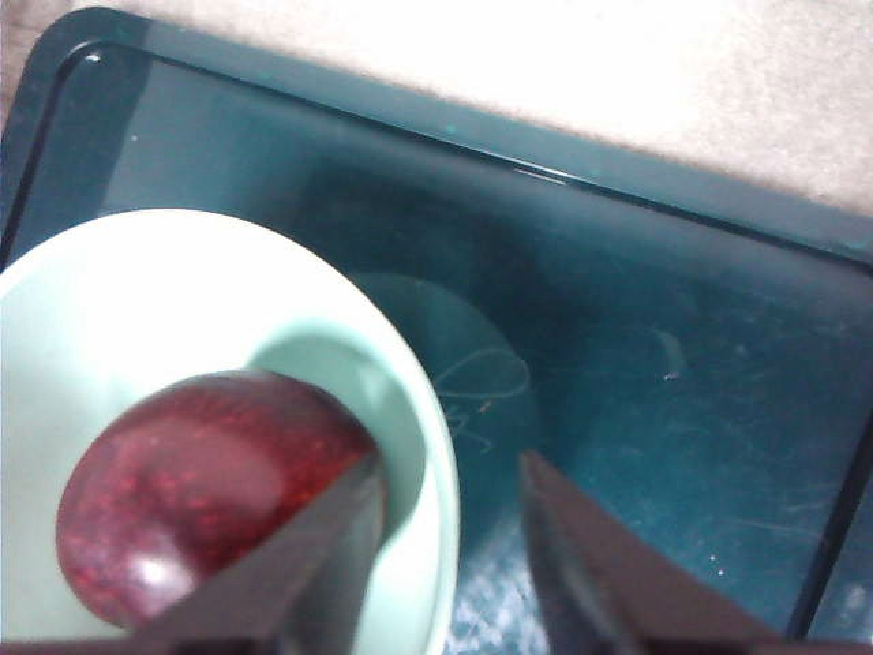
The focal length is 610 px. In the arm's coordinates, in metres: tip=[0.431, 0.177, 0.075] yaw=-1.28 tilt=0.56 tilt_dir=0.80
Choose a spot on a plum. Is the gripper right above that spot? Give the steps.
Plum: at (206, 491)
Where the gripper would land: (452, 473)
Gap right in the image: about -0.037 m
Gap up in the image: about -0.001 m
Image right, in the arm's axes = (cos(yaw), sin(yaw)) = (cos(-1.28), sin(-1.28)) = (0.287, -0.958)
Image up, in the arm's axes = (-sin(yaw), cos(yaw)) = (0.958, 0.287)
Move = gap right * image right + gap up * image up = -0.037 * (0.287, -0.958) + (-0.001) * (0.958, 0.287) = (-0.012, 0.035) m
Target = tip + move = (0.431, 0.177) + (-0.012, 0.035) = (0.419, 0.212) m
Length of the move = sqrt((-0.012)^2 + 0.035^2) = 0.037 m
Lined up (within 0.02 m)? 0.037 >= 0.02, so no
